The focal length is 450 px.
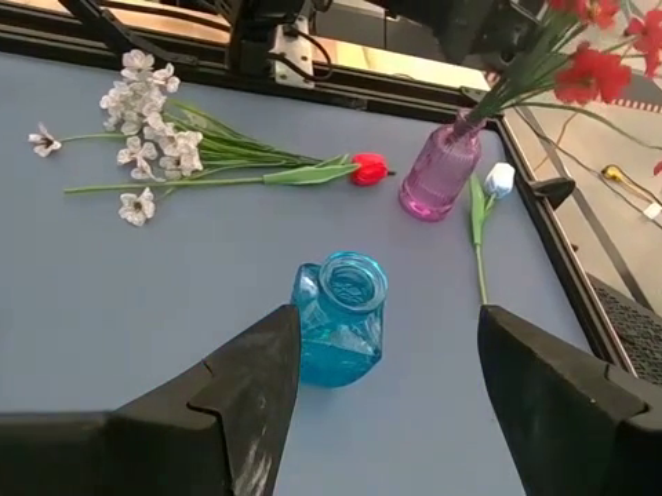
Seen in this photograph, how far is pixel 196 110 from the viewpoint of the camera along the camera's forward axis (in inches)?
19.52

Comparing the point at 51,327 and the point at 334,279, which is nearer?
the point at 334,279

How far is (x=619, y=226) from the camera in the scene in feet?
6.981

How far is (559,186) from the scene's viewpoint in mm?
578

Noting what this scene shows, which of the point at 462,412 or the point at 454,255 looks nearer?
the point at 462,412

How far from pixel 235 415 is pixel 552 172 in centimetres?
252.4

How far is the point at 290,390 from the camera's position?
0.093 meters

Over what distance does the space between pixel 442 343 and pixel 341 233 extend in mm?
153

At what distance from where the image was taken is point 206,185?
1.538 ft

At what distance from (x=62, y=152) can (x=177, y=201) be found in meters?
0.124

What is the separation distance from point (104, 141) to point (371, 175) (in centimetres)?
28.9

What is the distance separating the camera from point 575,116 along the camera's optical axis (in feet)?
9.018

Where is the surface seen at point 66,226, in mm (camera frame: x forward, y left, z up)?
(400, 232, 19)

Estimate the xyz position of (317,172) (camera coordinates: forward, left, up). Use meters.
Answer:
(0.498, 0.014, 0.084)

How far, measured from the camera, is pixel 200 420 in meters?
0.057

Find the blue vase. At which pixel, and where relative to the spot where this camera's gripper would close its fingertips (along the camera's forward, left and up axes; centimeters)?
[342, 313], offset (17.6, 0.8, -2.3)

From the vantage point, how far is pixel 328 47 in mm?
690

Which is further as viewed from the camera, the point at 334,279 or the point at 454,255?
the point at 454,255
